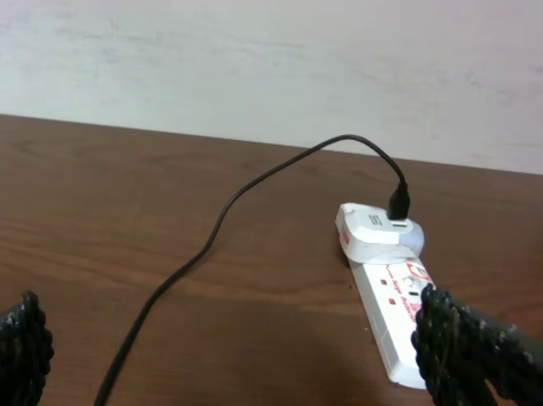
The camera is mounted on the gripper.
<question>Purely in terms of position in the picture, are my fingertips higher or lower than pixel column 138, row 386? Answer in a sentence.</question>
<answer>The fingertips are higher in the picture.</answer>
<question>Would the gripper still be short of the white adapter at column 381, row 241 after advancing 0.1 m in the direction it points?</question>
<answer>yes</answer>
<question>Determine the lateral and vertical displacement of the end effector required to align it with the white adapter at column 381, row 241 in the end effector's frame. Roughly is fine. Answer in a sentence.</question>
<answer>Go 0.13 m right and 0.10 m down.</answer>
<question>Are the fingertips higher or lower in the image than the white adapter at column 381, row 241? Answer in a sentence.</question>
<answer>In the image, the fingertips appear lower than the white adapter at column 381, row 241.</answer>
